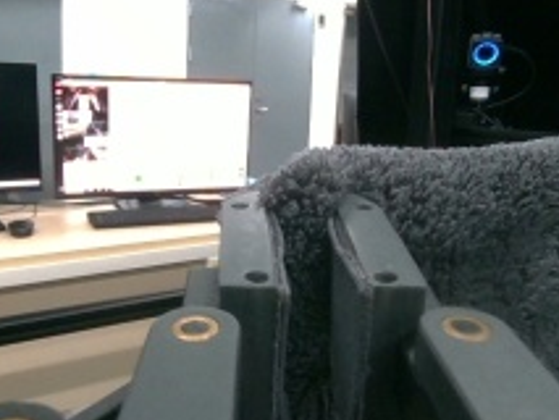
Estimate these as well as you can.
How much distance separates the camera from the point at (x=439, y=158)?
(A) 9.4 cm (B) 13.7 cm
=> (B)
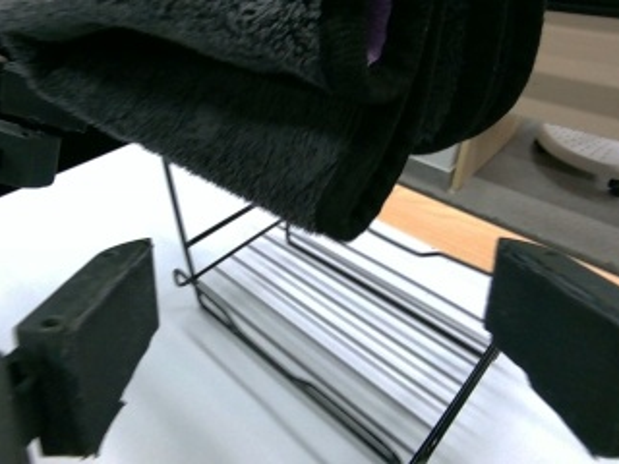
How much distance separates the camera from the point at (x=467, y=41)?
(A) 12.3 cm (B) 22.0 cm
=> (A)
